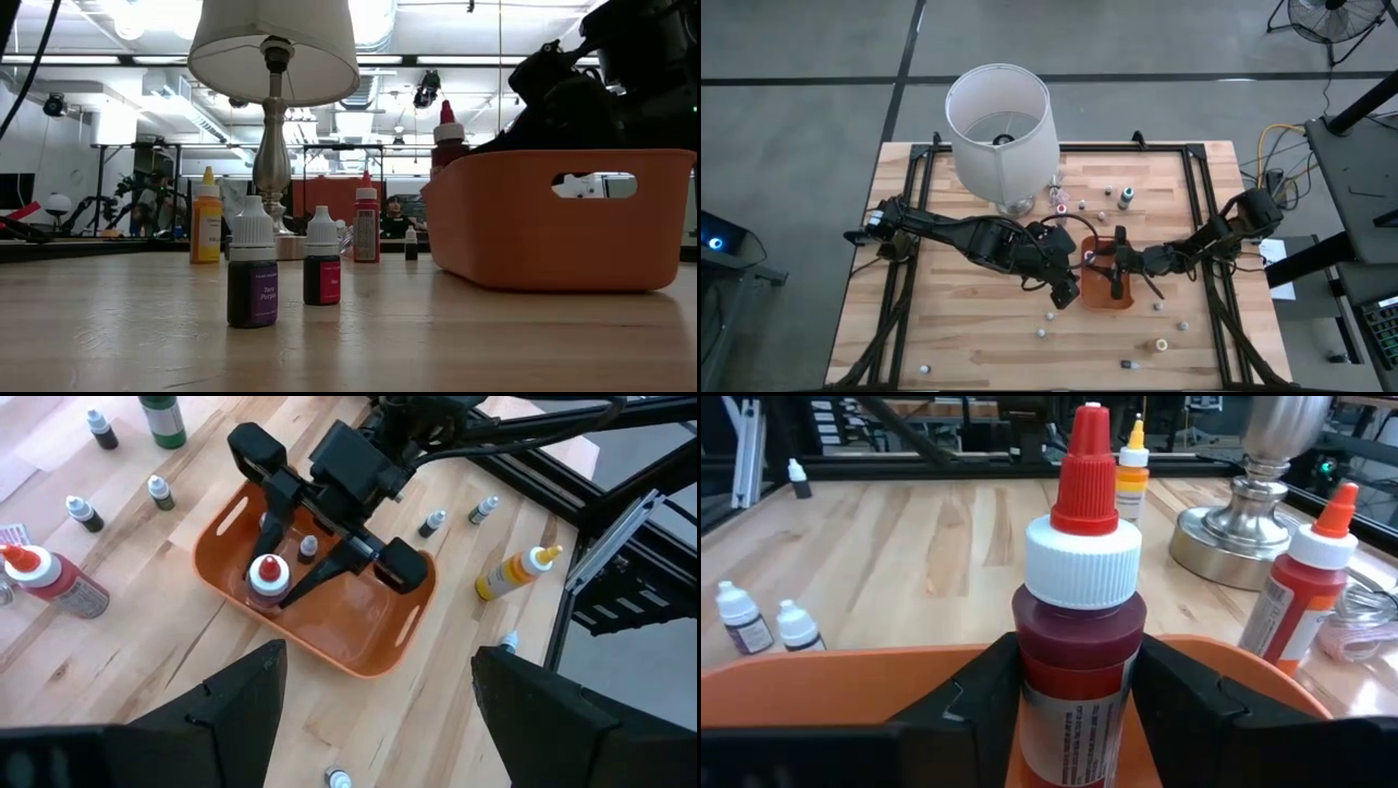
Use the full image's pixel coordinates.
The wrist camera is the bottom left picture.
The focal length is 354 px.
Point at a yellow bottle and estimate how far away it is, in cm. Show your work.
Position in the image: (512, 574)
Opposite edges: (512, 556), (526, 583)
Apparent size = √((526 − 512)² + (583 − 556)²) = 30 px
Actual size ≈ 3.3 cm
Distance from the camera = focal length × actual size / apparent size = 354 × 3.3 / 30 = 38.9 cm
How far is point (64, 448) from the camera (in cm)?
37.0
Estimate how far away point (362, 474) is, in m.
0.229
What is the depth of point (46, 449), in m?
0.366
